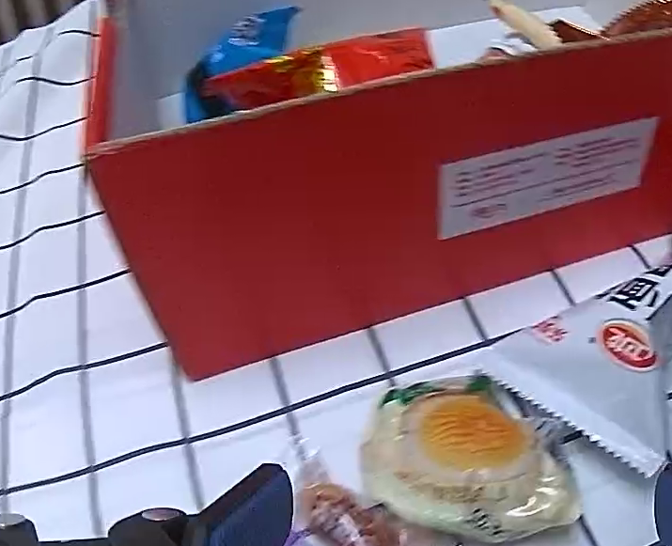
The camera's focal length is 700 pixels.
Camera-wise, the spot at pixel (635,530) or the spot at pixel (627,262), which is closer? spot at pixel (635,530)
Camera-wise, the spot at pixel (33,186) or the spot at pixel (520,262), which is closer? spot at pixel (520,262)
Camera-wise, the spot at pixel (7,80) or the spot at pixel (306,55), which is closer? spot at pixel (306,55)
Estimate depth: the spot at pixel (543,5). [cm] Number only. 40.5
